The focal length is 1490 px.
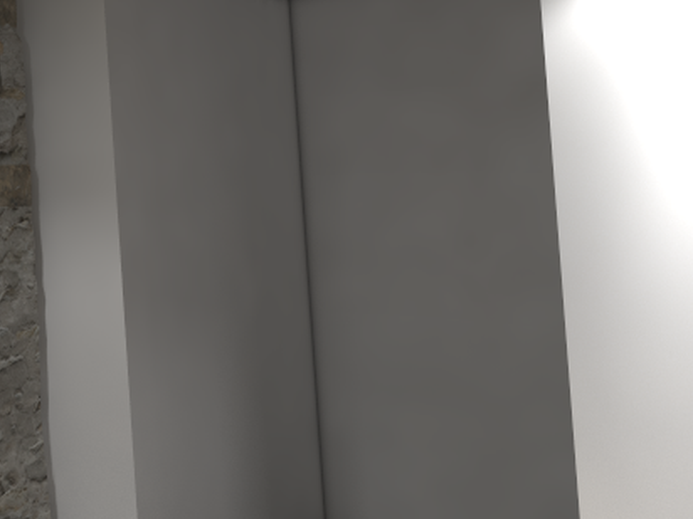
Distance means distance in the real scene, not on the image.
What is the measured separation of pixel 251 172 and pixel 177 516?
126 centimetres

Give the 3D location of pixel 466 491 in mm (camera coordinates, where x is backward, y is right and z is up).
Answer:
(-5475, 416, -818)

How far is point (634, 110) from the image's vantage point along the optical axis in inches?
149

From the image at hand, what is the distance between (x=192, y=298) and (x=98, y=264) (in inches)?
18.3

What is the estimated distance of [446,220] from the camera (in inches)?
214

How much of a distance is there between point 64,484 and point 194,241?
0.88 meters

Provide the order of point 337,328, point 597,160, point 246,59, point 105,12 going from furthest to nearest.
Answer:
1. point 337,328
2. point 246,59
3. point 105,12
4. point 597,160

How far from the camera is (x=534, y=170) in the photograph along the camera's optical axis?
208 inches

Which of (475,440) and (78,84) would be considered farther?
(475,440)

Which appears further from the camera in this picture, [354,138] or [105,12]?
[354,138]

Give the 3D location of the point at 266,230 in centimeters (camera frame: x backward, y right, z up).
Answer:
(-532, -28, 10)

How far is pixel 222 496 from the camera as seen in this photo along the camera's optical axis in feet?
16.2

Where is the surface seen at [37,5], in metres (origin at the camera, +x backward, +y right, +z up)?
(-4.42, -0.93, 0.77)

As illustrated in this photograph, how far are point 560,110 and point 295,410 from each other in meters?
2.01

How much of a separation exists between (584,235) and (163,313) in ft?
4.57

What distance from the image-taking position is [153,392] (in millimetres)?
4527

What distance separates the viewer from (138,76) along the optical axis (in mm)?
4511

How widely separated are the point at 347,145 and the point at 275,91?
0.34 m

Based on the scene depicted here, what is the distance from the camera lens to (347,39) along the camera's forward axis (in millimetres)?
5514

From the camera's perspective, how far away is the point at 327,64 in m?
5.55

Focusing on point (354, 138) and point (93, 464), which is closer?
point (93, 464)

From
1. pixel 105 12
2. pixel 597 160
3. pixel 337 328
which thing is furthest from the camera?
pixel 337 328

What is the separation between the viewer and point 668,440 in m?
3.82
